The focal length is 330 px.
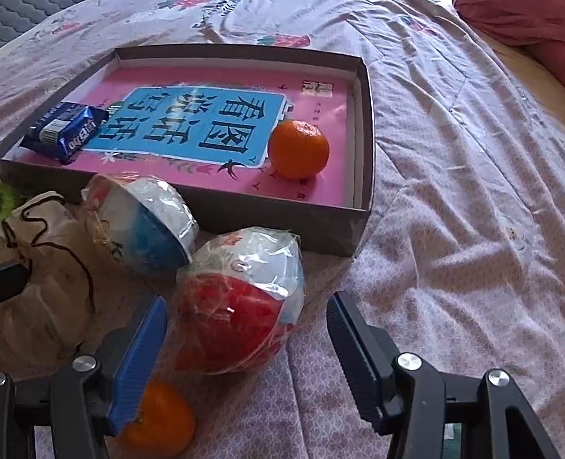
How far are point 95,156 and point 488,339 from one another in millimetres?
306

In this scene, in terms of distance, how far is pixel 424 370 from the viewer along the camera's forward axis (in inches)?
2.92

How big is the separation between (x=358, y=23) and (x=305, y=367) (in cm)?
51.2

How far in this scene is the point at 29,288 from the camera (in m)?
0.124

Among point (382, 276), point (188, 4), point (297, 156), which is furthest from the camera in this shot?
point (188, 4)

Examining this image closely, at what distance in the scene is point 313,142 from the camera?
0.195 meters

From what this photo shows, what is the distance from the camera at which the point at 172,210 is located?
140mm

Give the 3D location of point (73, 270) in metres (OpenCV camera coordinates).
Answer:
(-0.103, 0.022, 0.136)

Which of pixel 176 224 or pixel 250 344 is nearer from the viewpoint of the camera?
pixel 250 344

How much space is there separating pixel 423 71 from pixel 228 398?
0.406m

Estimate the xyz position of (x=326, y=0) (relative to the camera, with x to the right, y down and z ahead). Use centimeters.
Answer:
(9.8, -44.4, 51.6)

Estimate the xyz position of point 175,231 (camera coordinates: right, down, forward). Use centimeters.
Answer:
(-4.7, 0.1, 13.7)

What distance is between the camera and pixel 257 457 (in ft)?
0.378

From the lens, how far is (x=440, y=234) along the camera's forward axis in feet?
0.633

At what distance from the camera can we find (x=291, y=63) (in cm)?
31.5

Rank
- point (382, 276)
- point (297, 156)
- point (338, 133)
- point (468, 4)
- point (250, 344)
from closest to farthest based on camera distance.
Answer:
point (250, 344), point (382, 276), point (297, 156), point (338, 133), point (468, 4)

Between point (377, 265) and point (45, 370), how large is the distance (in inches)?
7.61

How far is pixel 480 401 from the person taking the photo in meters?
0.065

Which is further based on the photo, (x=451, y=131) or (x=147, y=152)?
(x=451, y=131)

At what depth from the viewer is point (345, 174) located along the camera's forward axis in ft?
0.713

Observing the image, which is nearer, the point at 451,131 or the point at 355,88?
the point at 451,131

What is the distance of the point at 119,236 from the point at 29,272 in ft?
0.196

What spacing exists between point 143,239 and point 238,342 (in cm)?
6.1
